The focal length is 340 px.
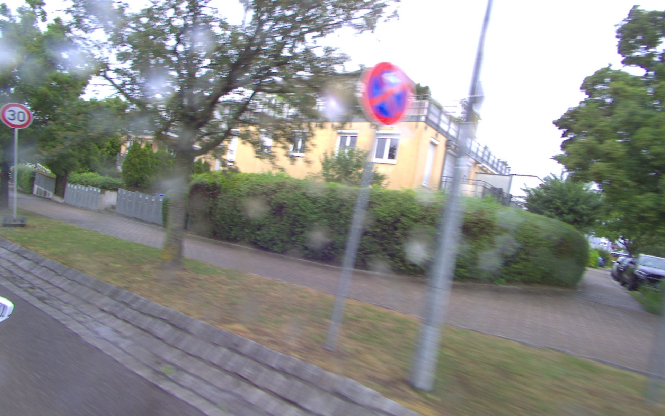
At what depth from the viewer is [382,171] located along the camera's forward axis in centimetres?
1577

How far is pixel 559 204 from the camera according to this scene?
23991mm

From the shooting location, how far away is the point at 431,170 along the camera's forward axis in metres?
16.4

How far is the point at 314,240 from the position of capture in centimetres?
961

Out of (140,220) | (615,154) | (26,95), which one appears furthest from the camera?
(140,220)

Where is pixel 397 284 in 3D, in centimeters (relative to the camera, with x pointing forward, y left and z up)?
(801, -148, -150)

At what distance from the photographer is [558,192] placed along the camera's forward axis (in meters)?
24.3

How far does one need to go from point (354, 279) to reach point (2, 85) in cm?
1114

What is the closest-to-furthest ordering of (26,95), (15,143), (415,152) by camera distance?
(15,143) → (26,95) → (415,152)

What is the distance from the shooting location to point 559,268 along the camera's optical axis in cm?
921

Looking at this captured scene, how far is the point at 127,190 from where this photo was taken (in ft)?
63.8

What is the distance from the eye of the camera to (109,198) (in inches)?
739

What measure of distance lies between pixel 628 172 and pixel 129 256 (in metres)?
10.9

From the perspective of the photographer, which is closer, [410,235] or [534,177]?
[410,235]

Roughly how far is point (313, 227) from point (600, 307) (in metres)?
7.20

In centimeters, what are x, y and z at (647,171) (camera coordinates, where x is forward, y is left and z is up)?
(831, -763, 107)

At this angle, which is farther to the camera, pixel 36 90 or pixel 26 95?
pixel 26 95

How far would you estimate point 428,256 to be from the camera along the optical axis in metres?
8.57

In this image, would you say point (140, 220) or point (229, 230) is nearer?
point (229, 230)

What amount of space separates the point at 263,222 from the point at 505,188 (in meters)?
15.4

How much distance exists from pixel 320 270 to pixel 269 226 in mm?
2839

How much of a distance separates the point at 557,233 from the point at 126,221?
654 inches

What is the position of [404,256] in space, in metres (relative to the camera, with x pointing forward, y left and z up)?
(8.84, -1.81, -0.98)
